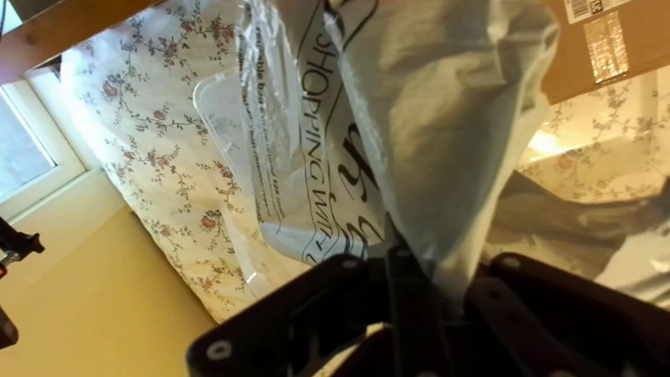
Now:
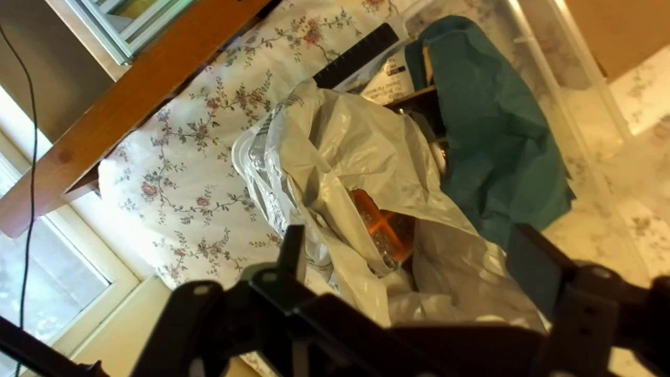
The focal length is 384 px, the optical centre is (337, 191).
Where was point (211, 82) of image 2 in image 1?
[189, 4]
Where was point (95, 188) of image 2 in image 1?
[56, 72]
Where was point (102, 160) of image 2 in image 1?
[70, 48]
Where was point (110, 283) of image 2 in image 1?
[56, 164]
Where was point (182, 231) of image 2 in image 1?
[135, 136]
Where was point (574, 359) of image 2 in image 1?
on the gripper
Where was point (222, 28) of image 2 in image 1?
out of view
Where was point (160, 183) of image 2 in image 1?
[122, 87]
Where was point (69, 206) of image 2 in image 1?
[27, 82]
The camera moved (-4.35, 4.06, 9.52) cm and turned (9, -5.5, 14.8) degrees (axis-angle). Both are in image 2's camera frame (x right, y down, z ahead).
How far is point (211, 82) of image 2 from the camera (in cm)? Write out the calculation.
Same point in image 1: (189, 4)
Lens distortion: small
Corrected for the turn = (189, 4) rotated by (-9, 5.5, -14.8) degrees = (205, 113)
Disparity in y = 113 - 82 = 31 px
Pixels from centre = 113 - 191 = -78 px
Depth = (focal length * move down - pixels from centre * move ahead) / disparity = (384 * 4.06 - (-78) * 9.52) / 31 = (1559.04 - (-742.56)) / 31 = 2301.6 / 31 = 74.2 cm
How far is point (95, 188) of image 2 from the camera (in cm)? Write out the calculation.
Same point in image 1: (56, 72)
Lens distortion: small
Corrected for the turn = (56, 72) rotated by (-9, 5.5, -14.8) degrees = (102, 204)
Disparity in y = 204 - 188 = 16 px
Pixels from centre = 204 - 191 = 13 px
Depth = (focal length * move down - pixels from centre * move ahead) / disparity = (384 * 4.06 - 13 * 9.52) / 16 = (1559.04 - 123.76) / 16 = 1435.28 / 16 = 89.7 cm
